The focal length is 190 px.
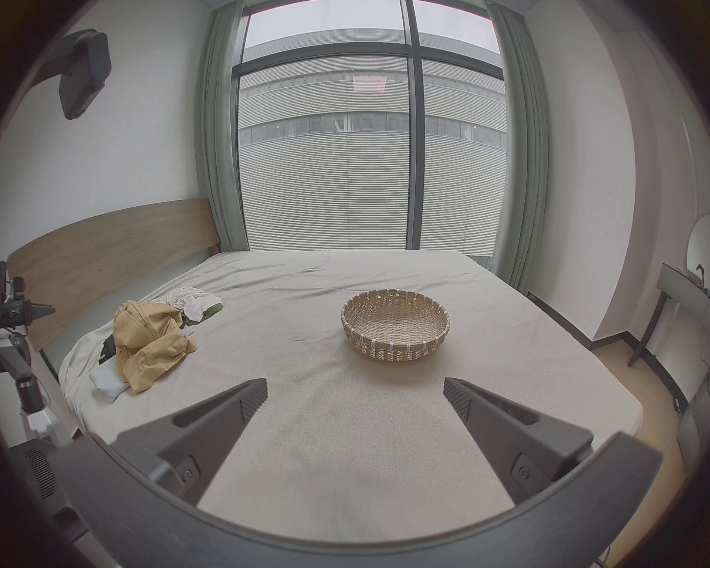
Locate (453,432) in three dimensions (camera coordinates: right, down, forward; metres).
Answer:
(0.168, 0.251, 0.252)

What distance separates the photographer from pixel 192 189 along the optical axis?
113.2 centimetres

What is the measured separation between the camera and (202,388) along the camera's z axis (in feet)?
1.10

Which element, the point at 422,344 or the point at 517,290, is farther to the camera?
the point at 517,290

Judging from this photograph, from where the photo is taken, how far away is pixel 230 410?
61 mm

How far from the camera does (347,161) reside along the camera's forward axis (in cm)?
128.3

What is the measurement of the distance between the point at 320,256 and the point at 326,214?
41.0 centimetres

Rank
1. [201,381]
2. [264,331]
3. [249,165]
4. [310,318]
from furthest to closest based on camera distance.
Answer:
[249,165], [310,318], [264,331], [201,381]

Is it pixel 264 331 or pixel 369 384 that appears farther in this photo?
pixel 264 331

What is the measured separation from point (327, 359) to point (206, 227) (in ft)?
4.95

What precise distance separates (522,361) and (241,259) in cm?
154.0

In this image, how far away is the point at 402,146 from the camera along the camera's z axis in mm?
1224

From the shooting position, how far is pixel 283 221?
1.45 m

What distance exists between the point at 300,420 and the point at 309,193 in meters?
1.46

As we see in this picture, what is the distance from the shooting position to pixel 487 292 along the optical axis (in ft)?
2.40

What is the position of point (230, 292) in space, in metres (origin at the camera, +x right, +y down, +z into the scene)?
(-0.555, 0.036, 0.767)

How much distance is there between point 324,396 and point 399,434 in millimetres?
158

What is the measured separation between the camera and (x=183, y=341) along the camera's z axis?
0.42 meters

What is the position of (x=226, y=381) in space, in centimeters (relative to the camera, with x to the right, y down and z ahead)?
(-29.7, 22.3, 36.5)

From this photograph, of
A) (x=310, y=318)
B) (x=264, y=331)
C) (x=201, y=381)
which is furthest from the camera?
(x=310, y=318)

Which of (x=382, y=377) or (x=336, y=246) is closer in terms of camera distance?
(x=382, y=377)

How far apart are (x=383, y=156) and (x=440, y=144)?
0.43 metres

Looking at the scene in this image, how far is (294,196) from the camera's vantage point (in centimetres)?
138.5
